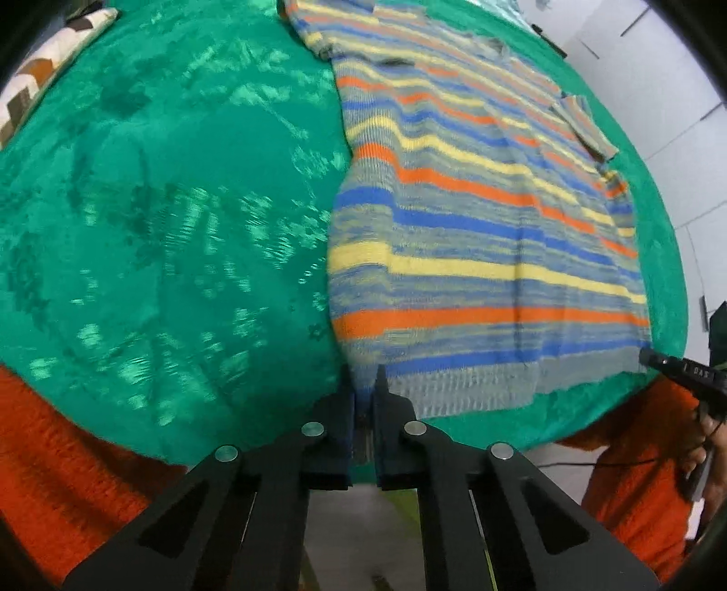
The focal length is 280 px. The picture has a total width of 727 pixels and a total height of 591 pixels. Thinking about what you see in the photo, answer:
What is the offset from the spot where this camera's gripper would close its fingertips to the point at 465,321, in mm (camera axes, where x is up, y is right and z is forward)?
(24, 56, 10)

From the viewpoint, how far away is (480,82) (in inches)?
9.15

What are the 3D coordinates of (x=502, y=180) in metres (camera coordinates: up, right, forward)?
(0.090, 0.107, 0.176)

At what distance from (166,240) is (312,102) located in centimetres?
14.4

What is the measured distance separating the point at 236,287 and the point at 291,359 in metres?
0.045

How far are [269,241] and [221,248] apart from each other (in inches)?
1.05

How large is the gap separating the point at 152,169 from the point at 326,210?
12.5cm

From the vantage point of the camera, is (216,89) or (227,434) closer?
(227,434)

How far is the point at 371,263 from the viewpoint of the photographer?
5.00 inches

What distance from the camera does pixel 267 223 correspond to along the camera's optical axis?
0.142 metres

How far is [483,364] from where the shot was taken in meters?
0.138

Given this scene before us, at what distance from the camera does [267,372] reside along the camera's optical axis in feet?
0.413

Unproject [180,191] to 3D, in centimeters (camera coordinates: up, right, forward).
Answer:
(6.6, -10.9, 13.5)

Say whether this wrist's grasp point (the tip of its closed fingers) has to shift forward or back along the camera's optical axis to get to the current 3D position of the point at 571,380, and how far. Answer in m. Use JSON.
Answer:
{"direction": "forward", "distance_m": 0.026}

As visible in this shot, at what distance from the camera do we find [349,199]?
0.469 feet

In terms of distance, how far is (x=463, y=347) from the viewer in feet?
0.449

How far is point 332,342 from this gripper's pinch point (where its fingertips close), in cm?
2.0

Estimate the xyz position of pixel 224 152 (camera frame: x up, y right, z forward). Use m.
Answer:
(0.096, -0.088, 0.147)

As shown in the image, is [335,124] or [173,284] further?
[335,124]

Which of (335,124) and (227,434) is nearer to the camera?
(227,434)

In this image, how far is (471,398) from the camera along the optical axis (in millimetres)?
133

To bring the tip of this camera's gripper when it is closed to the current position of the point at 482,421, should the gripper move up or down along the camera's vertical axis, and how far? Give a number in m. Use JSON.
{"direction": "down", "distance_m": 0.033}

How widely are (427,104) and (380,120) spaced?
6.1cm

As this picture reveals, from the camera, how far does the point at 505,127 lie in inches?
8.25

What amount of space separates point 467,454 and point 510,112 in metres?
0.328
